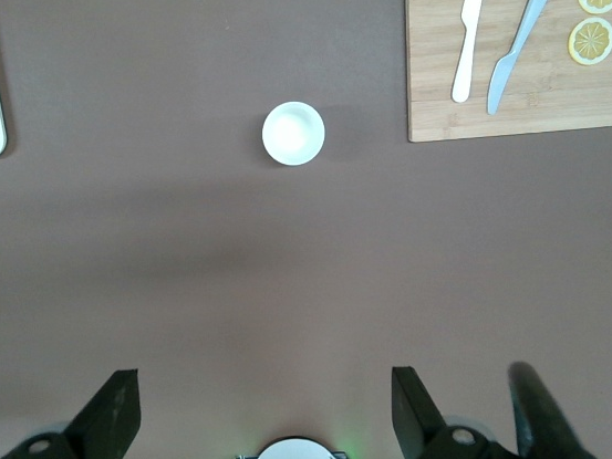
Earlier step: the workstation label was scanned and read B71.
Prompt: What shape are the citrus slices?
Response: They are round, flat discs.

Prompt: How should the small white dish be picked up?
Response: Grip it gently by its rim or sides and keep it level.

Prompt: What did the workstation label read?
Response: The workstation label read B71.

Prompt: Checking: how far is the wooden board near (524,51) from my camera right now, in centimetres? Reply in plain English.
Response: The range from the camera to the wooden board near (524,51) is 57 centimeters.

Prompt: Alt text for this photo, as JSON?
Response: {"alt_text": "Overhead view of a plain surface with a small white dish, a wooden board holding utensils and lemon slices, and dark gripper fingers at the bottom."}

